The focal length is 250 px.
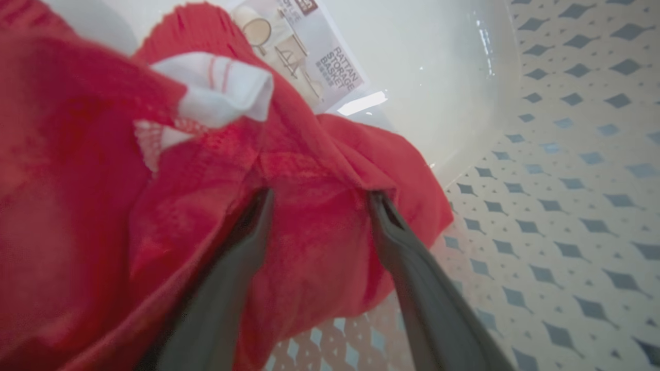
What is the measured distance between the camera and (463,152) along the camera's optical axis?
130 millimetres

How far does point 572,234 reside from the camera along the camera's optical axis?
3.19 inches

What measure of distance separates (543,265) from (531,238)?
10mm

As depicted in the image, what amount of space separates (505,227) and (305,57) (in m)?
0.11

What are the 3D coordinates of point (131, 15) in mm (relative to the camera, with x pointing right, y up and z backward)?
(-83, 68, -100)

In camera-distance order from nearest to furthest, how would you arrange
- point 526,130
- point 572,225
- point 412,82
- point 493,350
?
1. point 493,350
2. point 572,225
3. point 526,130
4. point 412,82

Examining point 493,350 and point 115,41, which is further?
point 115,41

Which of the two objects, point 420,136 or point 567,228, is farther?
point 420,136

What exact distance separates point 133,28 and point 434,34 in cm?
13.6

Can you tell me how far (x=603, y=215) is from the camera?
0.08m

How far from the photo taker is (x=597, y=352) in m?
0.06

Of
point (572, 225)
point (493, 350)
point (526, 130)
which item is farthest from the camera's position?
point (526, 130)

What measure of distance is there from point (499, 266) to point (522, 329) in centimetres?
2.2

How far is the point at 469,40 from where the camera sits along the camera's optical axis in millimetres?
116

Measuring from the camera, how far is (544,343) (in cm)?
6.9

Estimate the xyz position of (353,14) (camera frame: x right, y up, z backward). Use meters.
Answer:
(0.012, 0.076, -0.115)

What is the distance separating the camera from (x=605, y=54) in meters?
0.08

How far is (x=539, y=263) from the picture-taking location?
0.273ft

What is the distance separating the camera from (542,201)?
0.305 feet

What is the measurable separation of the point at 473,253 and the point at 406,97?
82mm

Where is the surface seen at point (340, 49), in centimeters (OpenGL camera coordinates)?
(0.5, 6.1, -11.9)
